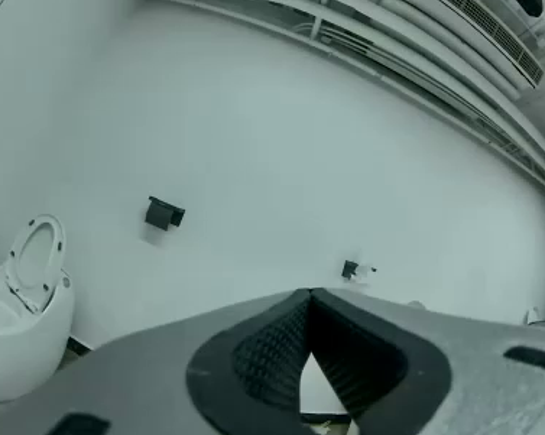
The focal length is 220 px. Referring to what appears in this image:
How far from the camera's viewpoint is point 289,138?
1297 mm

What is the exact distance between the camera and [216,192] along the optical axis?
1.23m

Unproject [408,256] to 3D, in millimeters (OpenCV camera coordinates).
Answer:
(910, 293, 1321)

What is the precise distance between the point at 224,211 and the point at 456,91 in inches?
74.52

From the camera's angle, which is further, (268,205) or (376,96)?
(376,96)

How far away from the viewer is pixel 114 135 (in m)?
1.18

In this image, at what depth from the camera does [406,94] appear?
4.471 ft

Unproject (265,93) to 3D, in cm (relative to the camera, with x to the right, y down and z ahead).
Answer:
(-6.6, -81.7, 130.5)

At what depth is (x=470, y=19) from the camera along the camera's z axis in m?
0.68

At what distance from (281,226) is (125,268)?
2.994ft

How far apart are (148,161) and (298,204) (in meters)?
0.92

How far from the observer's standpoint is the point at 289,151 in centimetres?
129.0

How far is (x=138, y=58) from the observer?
4.002ft

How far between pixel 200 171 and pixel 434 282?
1.75 m

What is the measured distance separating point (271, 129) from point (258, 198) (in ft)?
1.46

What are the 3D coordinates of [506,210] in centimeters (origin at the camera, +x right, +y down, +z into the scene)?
(233.8, 2.4, 148.3)

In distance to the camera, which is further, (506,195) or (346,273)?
(506,195)

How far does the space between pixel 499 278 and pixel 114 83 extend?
3552mm

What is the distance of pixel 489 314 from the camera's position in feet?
4.49

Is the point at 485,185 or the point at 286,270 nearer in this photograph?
the point at 286,270

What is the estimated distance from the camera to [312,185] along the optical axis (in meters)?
1.29
